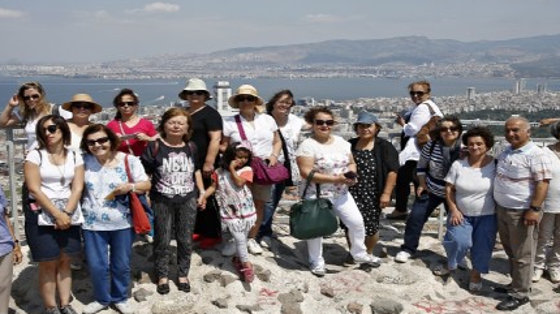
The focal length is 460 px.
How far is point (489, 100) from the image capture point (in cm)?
3752

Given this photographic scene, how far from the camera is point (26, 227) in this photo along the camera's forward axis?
391 cm

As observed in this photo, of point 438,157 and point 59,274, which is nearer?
point 59,274

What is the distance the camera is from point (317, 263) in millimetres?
5249

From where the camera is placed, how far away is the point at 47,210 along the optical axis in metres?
3.78

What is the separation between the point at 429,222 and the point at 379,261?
2.40 metres

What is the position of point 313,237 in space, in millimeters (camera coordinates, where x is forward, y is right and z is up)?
(4932, 331, -831)

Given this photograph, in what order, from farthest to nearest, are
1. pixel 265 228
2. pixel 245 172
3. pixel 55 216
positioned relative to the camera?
pixel 265 228, pixel 245 172, pixel 55 216

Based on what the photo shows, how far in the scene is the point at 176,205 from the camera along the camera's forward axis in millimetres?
4436

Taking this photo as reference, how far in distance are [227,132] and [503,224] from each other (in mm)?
2913

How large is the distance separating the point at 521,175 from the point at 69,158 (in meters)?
4.13

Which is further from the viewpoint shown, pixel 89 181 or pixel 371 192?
pixel 371 192

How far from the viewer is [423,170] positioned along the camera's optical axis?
5.24 metres

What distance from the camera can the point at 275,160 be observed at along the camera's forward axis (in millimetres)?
4948

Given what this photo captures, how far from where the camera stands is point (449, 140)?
4.94 metres

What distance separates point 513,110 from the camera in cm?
2463

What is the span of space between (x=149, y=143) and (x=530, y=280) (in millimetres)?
3999

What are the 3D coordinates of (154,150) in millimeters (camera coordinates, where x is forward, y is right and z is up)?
(4280, -1183, 61)

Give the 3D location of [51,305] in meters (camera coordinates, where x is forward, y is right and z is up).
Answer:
(4.21, -2.11, -1.37)

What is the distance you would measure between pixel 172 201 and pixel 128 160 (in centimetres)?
57

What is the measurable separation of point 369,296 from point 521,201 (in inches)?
69.2

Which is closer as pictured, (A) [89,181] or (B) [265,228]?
(A) [89,181]

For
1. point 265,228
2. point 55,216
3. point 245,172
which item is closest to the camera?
point 55,216
